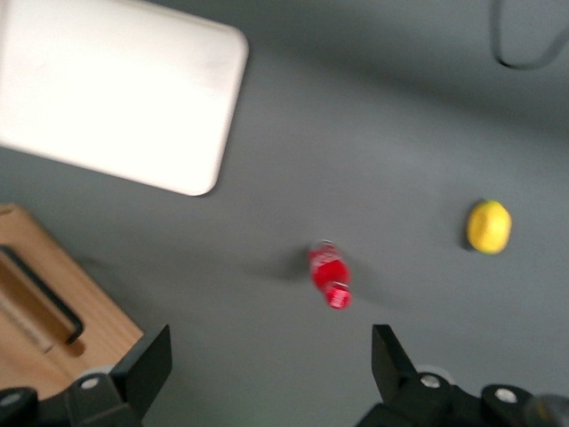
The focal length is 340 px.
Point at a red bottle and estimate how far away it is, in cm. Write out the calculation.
Pixel: (329, 269)
Opposite edges: (314, 283), (347, 267)
Apparent span = √((347 − 314)² + (283 − 267)²) = 37 px
True span ≈ 5.1 cm
Distance from the camera = focal length × true span ÷ apparent span = 340 × 5.1 ÷ 37 = 46.9 cm
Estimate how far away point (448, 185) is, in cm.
57.3
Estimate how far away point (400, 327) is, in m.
0.615
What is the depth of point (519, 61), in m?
0.541
